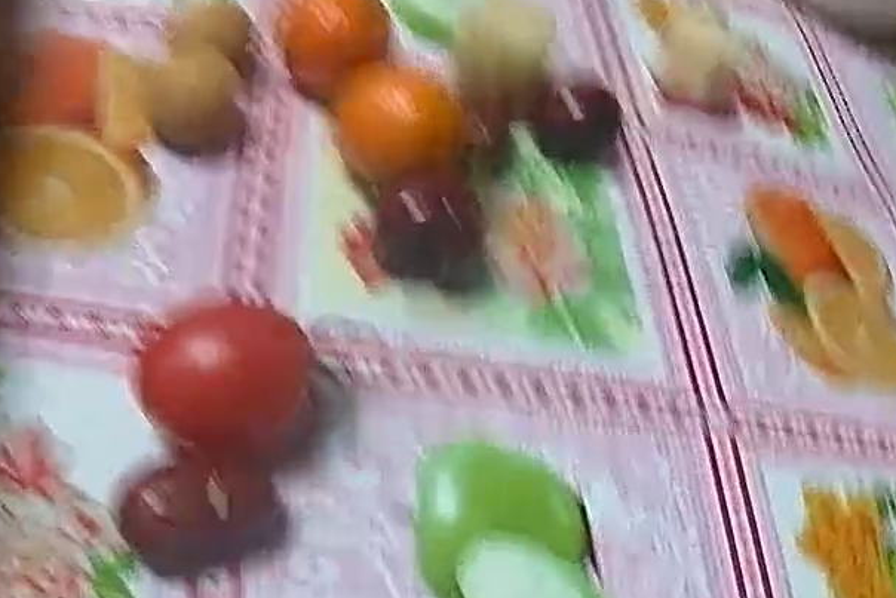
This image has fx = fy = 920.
The red tomato at column 227, row 371 — how wide is it in reality? Roughly is fine.
Answer: I'd put it at 34 millimetres.
Measure the dark red date-like fruit at column 186, row 518 to the red tomato at column 227, row 371, straight line. Roughly is fine.
Answer: approx 28 millimetres
Tell me how far into the scene the red tomato at column 227, row 371 sits, measured from the camera. Roughly is fine.
Answer: Somewhere near 168 millimetres.
